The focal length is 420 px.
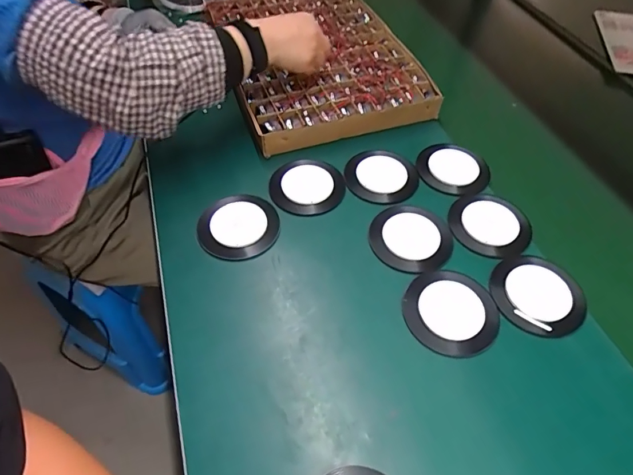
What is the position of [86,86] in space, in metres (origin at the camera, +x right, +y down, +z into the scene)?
(-0.247, -0.162, 0.447)

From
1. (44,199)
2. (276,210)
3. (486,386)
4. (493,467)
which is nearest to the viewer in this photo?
(493,467)

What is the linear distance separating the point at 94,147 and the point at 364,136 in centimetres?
43.2

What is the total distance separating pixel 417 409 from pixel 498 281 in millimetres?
184

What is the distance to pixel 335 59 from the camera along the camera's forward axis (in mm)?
689

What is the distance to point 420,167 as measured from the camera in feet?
1.960

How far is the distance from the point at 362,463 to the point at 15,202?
0.588 meters

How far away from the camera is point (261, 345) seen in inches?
17.02

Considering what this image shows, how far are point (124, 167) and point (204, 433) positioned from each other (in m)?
0.522

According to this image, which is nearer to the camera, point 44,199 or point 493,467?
point 493,467

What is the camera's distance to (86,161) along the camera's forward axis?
0.670 m

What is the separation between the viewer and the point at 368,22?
30.77 inches

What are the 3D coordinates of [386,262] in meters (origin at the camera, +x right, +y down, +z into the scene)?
(0.083, 0.030, 0.496)

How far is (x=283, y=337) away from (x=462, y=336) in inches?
7.43

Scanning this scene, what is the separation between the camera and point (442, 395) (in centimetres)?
39.8

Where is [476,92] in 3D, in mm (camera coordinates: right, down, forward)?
(485, -438, 1264)

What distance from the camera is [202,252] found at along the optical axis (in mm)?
503

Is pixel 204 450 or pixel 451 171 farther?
pixel 451 171

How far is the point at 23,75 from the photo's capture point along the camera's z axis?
0.449 m

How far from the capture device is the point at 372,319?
449 millimetres

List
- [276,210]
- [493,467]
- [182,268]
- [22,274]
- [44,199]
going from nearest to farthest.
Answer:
[493,467] < [182,268] < [276,210] < [44,199] < [22,274]

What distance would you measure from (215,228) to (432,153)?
0.324 metres

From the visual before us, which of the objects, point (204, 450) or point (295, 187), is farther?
point (295, 187)
